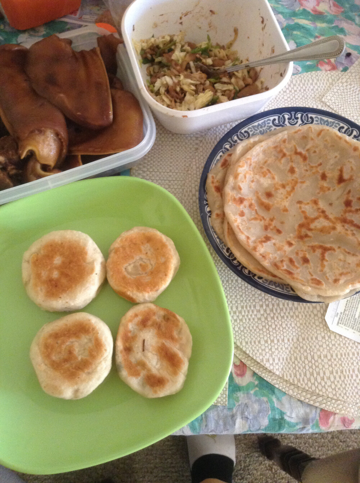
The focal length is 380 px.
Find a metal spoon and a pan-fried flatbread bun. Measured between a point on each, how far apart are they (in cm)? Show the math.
Metal spoon: pixel (290, 55), depth: about 36.8 cm
Pan-fried flatbread bun: pixel (153, 350), depth: about 34.6 cm
Offset in the image plane: about 30.8 cm
Depth offset = 36.8 - 34.6 = 2.2 cm
Distance = sqrt(offset in the image plane^2 + depth offset^2) = sqrt(30.8^2 + 2.2^2) = 30.9 cm
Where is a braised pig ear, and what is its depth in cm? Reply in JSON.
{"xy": [71, 81], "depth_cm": 37.1}
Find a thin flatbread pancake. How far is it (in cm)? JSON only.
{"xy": [246, 255], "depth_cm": 36.0}
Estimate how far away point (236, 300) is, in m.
0.385
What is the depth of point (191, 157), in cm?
42.6
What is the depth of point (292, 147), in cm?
38.9
